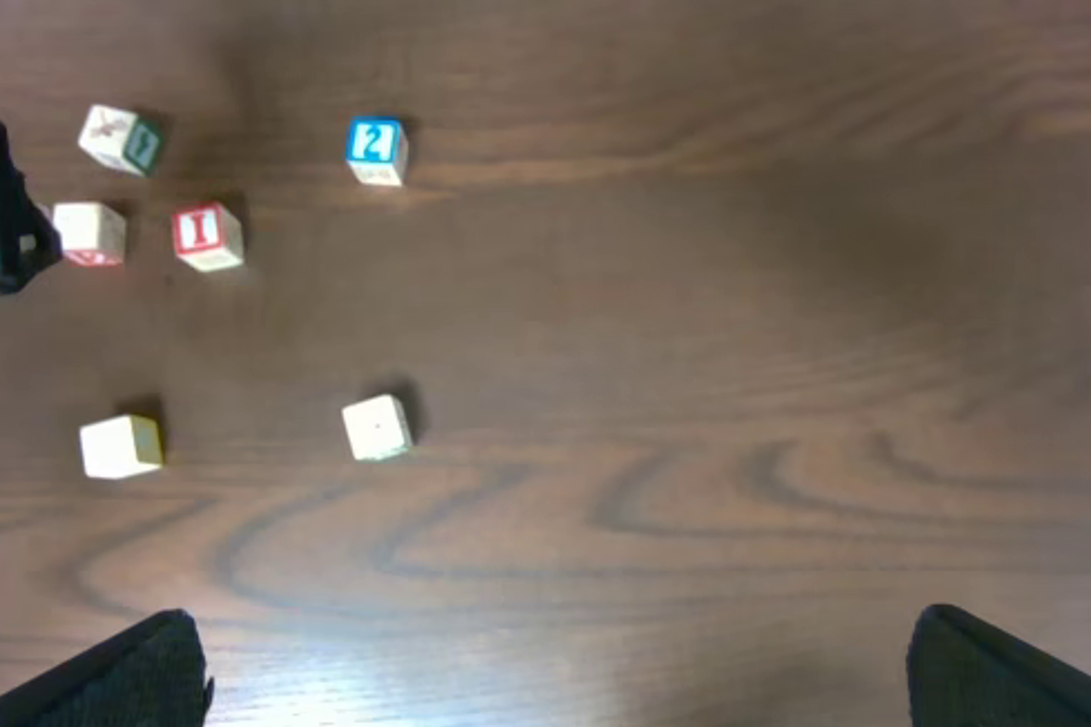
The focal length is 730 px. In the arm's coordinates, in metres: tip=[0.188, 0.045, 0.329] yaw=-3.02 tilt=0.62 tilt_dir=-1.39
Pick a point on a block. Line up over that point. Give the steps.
Block: at (121, 453)
Where the gripper would land: (570, 567)
Offset right in the picture: about -0.261 m
Offset up in the picture: about 0.063 m
Picture right, in the arm's axes = (cos(yaw), sin(yaw)) = (cos(-3.02), sin(-3.02)) = (-0.993, -0.121)
Picture up, in the arm's axes = (-sin(yaw), cos(yaw)) = (0.121, -0.993)
Move = offset right * picture right + offset up * picture up = -0.261 * (-0.993, -0.121) + 0.063 * (0.121, -0.993) = (0.267, -0.031) m
Target = tip + move = (0.188, 0.045) + (0.267, -0.031) = (0.455, 0.014) m
Distance to move = sqrt(0.267^2 + (-0.031)^2) = 0.269 m
Lined up already (within 0.02 m)? 0.269 >= 0.02, so no
